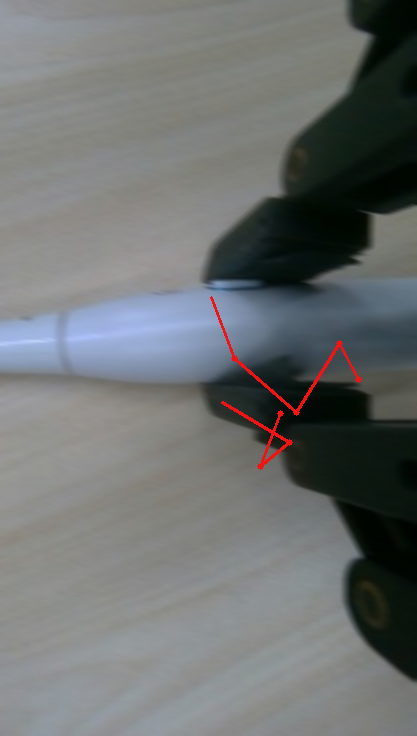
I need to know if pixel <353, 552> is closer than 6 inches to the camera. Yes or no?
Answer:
yes
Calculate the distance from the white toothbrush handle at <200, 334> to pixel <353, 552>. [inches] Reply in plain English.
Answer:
The white toothbrush handle at <200, 334> and pixel <353, 552> sit about 3.4 inches from each other.
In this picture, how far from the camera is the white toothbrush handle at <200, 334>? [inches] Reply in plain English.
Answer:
The white toothbrush handle at <200, 334> is at a depth of 3.3 inches.
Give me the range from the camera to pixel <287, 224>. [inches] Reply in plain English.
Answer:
From the viewpoint of this photo, pixel <287, 224> is 2.8 inches away.
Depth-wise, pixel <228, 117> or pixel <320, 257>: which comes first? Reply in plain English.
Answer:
Weighing pixel <228, 117> against pixel <320, 257> for camera distance, the nearer is pixel <320, 257>.
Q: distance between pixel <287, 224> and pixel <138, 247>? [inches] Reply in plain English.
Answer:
Going straight from pixel <287, 224> to pixel <138, 247> covers 2.3 inches.
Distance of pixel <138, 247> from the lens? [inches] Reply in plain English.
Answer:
Pixel <138, 247> sits 4.6 inches from the camera.
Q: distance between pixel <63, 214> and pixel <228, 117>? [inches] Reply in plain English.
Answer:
The estimated distance from pixel <228, 117> to pixel <63, 214> is 2.4 inches.
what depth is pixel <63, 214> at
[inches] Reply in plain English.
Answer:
The range from the camera to pixel <63, 214> is 4.5 inches.
